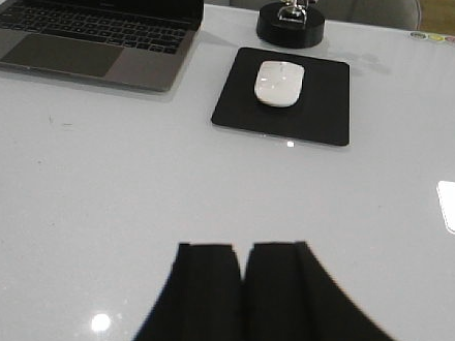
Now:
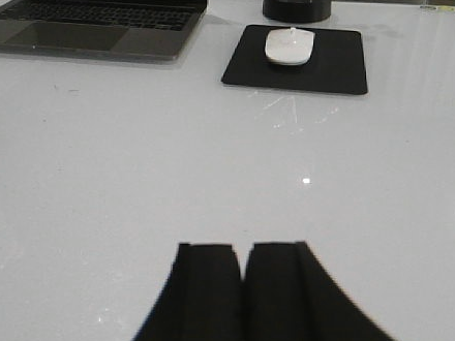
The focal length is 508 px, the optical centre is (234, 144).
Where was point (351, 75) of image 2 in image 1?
[335, 121]
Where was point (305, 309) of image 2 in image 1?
on the gripper
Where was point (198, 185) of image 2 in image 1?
hidden
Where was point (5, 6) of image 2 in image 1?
out of view
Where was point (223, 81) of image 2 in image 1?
[213, 121]
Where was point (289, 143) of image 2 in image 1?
[270, 201]
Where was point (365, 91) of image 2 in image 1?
[347, 141]
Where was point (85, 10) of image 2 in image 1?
[80, 20]
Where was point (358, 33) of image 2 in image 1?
[347, 65]
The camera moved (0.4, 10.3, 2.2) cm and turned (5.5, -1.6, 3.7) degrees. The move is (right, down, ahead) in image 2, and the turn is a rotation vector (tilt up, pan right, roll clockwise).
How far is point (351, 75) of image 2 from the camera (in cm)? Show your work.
In image 1: (335, 121)
Lens distortion: small
Corrected for the turn = (335, 121) rotated by (-5.5, 1.6, -3.7) degrees = (350, 163)
Shift in y = 163 - 75 = 88 px
Pixels from centre = 163 - 144 = 19 px
Depth = (focal length * move down - pixels from centre * move ahead) / shift = (508 * 10.3 - 19 * 2.2) / 88 = (5232.4 - 41.8) / 88 = 5190.6 / 88 = 59.0 cm
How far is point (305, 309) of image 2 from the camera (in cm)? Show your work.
In image 1: it moves with the camera, so can't triangulate
Depth ~ 9.1 cm
